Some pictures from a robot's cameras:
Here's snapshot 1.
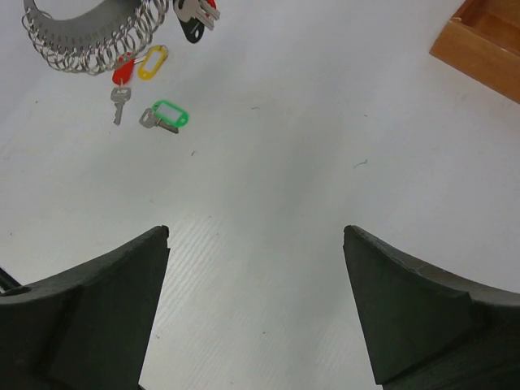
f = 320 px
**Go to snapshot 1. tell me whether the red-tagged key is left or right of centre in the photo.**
left

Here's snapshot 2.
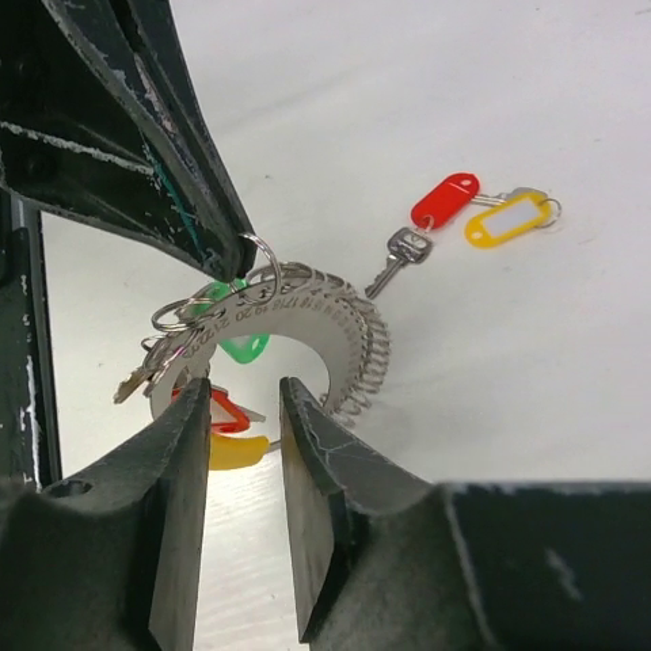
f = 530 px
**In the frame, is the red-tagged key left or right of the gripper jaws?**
right

